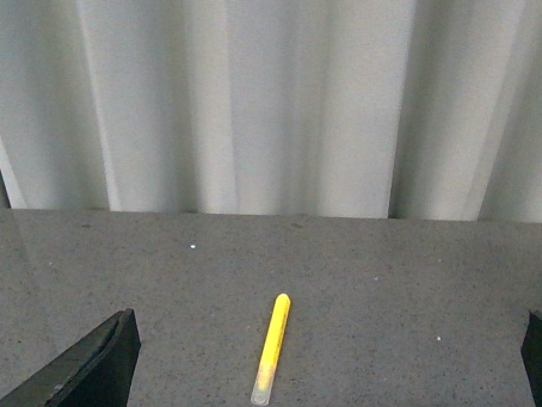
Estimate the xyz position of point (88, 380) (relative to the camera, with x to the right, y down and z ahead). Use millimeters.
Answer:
(-30, 29, 77)

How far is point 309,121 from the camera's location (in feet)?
2.020

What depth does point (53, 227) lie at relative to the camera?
631 millimetres

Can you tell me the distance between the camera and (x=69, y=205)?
69.5cm

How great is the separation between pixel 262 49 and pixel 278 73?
0.035 metres

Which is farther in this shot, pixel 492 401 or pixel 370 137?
pixel 370 137

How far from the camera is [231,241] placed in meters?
0.610

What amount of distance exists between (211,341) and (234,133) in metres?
0.268

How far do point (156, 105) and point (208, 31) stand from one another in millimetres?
117

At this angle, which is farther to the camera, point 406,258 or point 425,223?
point 425,223

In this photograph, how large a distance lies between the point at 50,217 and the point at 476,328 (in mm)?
552

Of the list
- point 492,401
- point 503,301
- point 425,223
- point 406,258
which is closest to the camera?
point 492,401

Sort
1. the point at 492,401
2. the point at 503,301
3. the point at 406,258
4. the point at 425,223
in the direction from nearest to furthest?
the point at 492,401 → the point at 503,301 → the point at 406,258 → the point at 425,223

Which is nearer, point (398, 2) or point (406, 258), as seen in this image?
point (398, 2)

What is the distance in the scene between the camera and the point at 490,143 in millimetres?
617

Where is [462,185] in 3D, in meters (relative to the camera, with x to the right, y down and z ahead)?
(0.261, -0.024, 0.642)

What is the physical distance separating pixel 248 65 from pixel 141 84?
135 millimetres

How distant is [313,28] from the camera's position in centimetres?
55.6

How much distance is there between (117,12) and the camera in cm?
54.2

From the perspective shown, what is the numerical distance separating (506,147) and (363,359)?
39.1 cm

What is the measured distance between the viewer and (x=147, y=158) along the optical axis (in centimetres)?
63.8

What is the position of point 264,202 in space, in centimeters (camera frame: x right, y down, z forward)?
(-0.9, -0.1, 66.4)

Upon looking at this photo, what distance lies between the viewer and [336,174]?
25.10 inches
